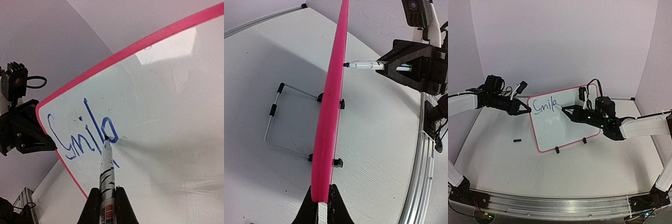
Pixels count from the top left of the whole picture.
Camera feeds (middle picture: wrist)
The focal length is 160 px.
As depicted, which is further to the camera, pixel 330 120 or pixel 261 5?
pixel 261 5

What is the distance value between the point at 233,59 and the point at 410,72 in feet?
1.35

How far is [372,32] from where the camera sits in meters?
0.68

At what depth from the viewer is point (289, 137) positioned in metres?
0.32

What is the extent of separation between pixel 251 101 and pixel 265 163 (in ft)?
0.46

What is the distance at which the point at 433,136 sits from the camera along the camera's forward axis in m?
0.56

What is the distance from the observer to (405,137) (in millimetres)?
496

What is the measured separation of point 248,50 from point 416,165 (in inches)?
24.57

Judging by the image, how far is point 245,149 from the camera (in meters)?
0.27

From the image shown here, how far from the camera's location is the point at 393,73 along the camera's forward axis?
171 mm

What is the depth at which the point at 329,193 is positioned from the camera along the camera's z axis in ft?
0.26

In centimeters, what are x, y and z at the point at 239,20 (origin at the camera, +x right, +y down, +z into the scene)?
(-32.4, -31.4, 40.8)

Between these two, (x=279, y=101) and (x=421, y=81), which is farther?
(x=279, y=101)

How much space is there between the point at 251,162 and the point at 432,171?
55.5 centimetres

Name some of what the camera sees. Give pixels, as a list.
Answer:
- wire stand (273, 110)

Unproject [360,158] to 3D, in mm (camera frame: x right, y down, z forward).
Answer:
(61, 115, 377)

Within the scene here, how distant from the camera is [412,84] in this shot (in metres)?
0.19

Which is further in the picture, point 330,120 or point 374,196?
point 374,196
